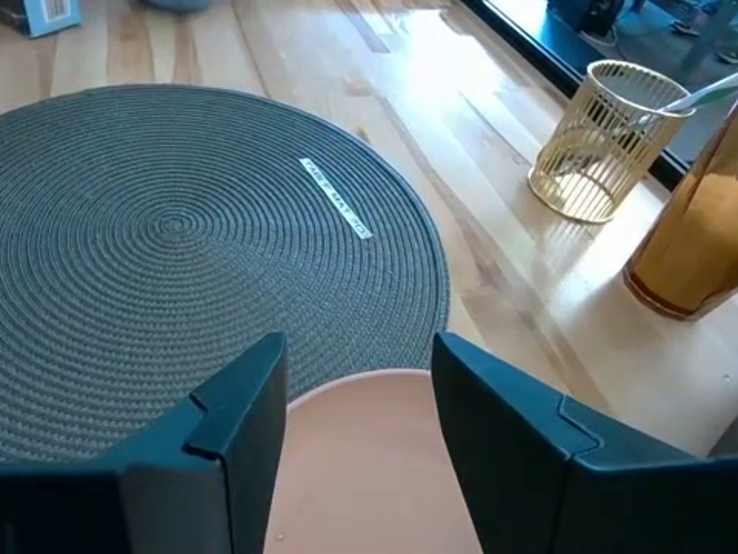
### How far is the amber tumbler at (735, 222) beyond where the jaws currently end, along the gripper axis (centimetres)?
About 18.7 centimetres

### The amber tumbler at (735, 222), left of the hand or right of it?
Right

